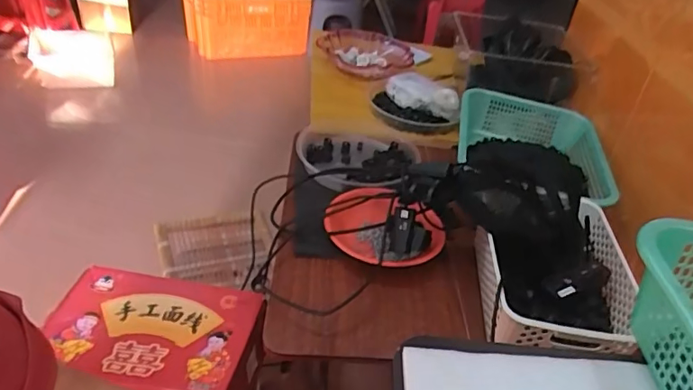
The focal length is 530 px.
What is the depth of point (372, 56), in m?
1.393
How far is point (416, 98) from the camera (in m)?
1.221
